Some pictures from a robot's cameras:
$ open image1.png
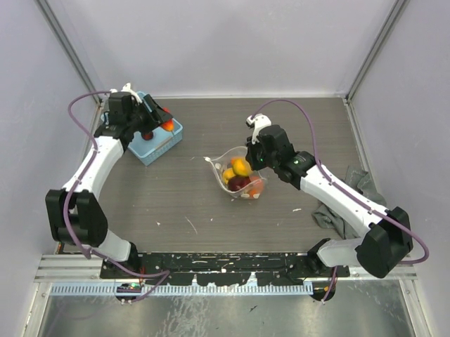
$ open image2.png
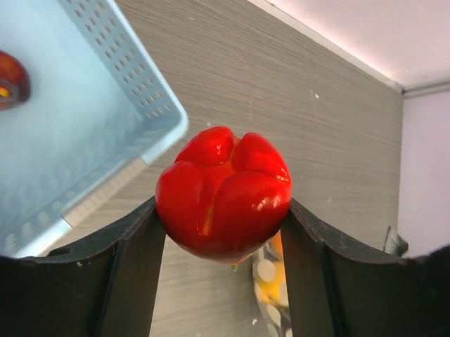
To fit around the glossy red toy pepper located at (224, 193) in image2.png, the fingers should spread 55 millimeters.
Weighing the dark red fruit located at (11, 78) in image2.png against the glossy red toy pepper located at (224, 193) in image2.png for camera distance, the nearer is the glossy red toy pepper.
